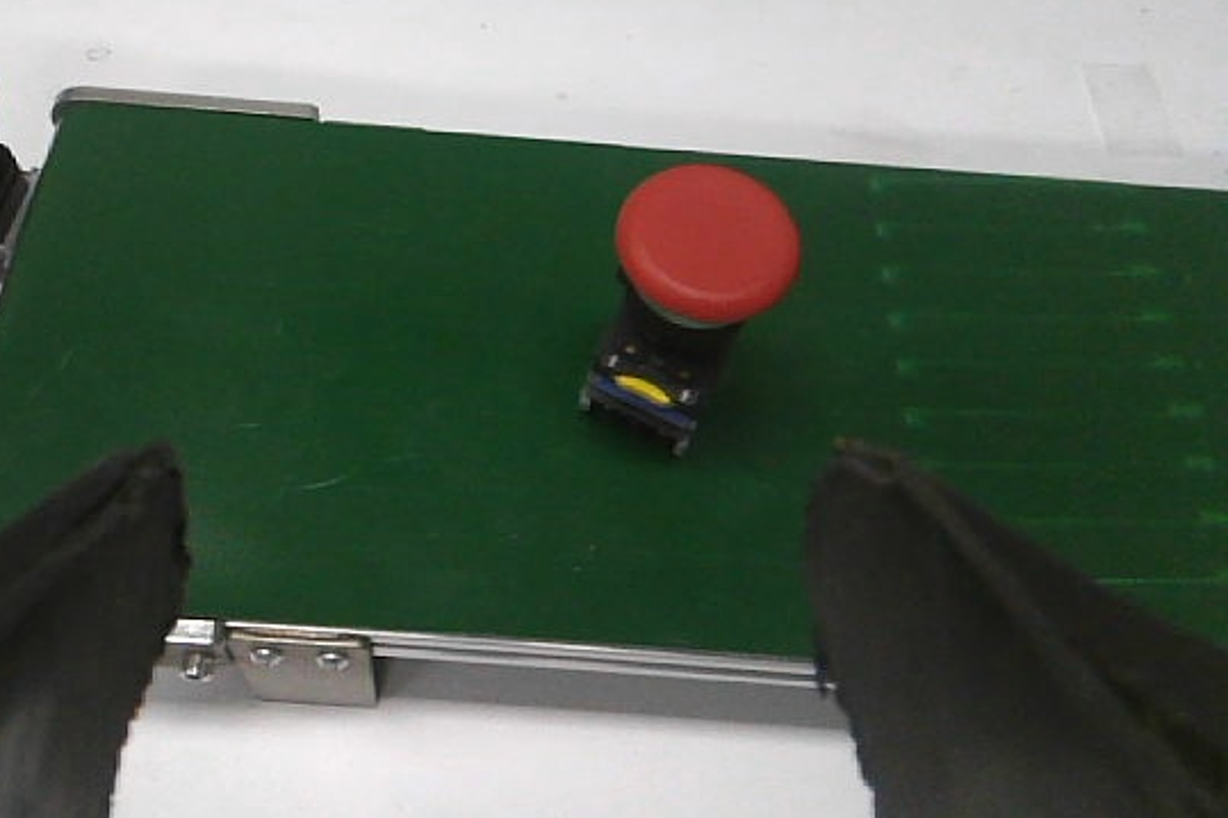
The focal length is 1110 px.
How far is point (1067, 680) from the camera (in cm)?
7.3
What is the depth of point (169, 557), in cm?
10.6
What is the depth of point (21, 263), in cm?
30.6
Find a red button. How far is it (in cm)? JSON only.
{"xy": [709, 244], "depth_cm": 23.3}
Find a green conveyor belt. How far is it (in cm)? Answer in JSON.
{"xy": [354, 315], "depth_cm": 30.2}
